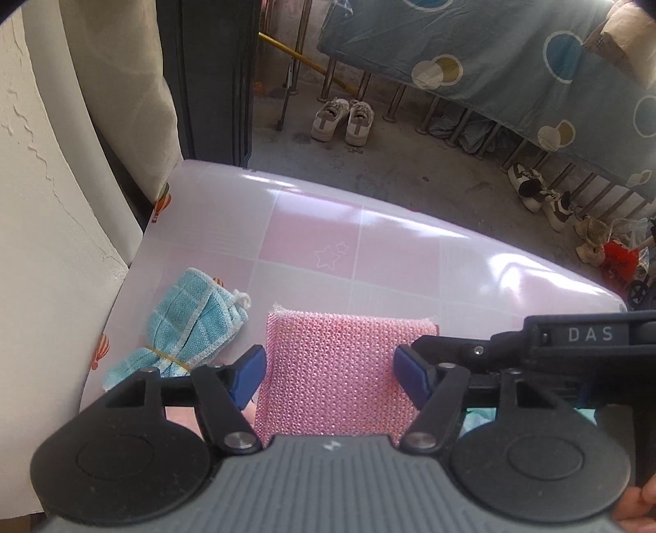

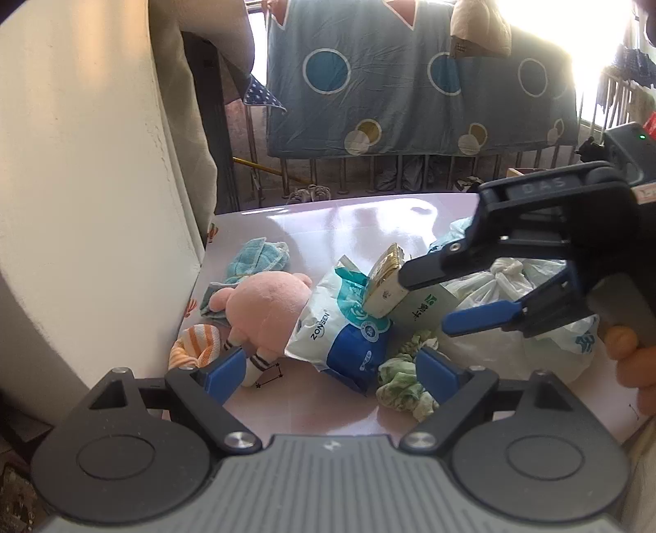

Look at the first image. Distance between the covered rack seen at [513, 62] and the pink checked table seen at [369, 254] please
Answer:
approx. 104.3 centimeters
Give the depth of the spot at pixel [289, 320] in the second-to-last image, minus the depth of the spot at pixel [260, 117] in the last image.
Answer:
-111.2 centimeters
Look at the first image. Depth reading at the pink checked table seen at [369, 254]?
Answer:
approx. 31.8 centimeters
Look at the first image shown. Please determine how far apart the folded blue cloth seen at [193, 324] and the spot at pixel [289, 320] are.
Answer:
approx. 11.1 centimeters
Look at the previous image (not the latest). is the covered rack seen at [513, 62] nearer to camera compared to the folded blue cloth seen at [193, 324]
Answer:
no
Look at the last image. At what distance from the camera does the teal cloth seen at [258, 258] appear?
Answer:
approx. 38.4 centimeters
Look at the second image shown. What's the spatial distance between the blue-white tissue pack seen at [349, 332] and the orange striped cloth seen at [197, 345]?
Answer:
approx. 14.6 centimeters
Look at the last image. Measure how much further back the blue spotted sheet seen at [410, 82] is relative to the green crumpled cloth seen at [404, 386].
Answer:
approx. 91.3 centimeters
